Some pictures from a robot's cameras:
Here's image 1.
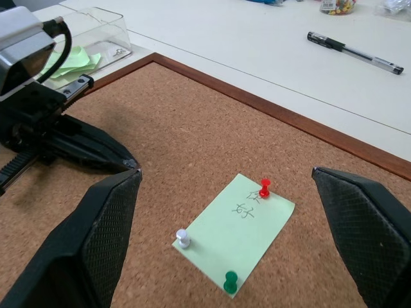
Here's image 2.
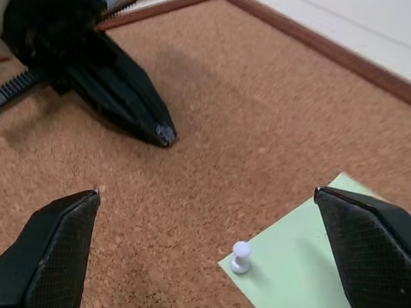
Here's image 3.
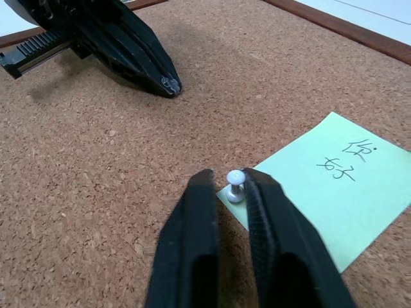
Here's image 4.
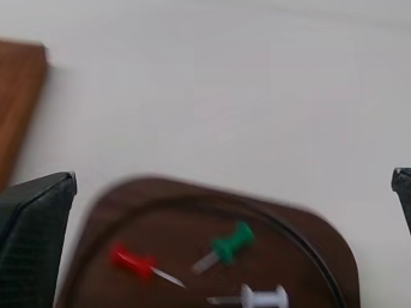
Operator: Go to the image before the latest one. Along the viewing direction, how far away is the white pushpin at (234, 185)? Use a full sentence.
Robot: The distance from the camera to the white pushpin at (234, 185) is 9.7 cm.
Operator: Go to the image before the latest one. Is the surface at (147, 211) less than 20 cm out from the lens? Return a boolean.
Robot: true
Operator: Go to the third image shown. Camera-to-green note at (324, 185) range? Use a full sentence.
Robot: The distance from the camera to the green note at (324, 185) is 10.7 cm.
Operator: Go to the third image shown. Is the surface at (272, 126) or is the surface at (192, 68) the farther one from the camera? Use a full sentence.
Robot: Of the surface at (272, 126) and the surface at (192, 68), the camera is farther from the surface at (192, 68).
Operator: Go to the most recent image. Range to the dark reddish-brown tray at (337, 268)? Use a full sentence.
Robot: The distance between the lens and the dark reddish-brown tray at (337, 268) is 15.8 cm.
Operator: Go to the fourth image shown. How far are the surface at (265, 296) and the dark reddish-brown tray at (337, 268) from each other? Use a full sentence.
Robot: Between the surface at (265, 296) and the dark reddish-brown tray at (337, 268), the distance is 2.7 cm.
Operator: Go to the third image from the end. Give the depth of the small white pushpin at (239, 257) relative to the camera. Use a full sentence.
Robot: The range from the camera to the small white pushpin at (239, 257) is 12.7 cm.
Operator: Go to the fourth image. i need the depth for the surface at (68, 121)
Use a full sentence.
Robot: The distance from the camera to the surface at (68, 121) is 18.8 cm.
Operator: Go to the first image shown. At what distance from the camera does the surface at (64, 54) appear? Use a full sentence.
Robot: Seen from the camera, the surface at (64, 54) lies at a depth of 21.6 cm.
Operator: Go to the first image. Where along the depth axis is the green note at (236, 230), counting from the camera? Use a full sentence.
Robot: Looking through the camera, the green note at (236, 230) is about 17.2 cm away.
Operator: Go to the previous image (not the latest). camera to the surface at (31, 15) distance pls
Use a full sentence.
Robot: The surface at (31, 15) lies at roughly 15.7 cm from the camera.
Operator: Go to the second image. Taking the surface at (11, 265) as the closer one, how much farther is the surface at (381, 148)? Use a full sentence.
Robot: From the viewpoint, the surface at (381, 148) is farther than the surface at (11, 265) by approximately 12.7 cm.
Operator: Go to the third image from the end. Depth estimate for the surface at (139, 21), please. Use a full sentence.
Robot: Looking through the camera, the surface at (139, 21) is about 29.6 cm away.
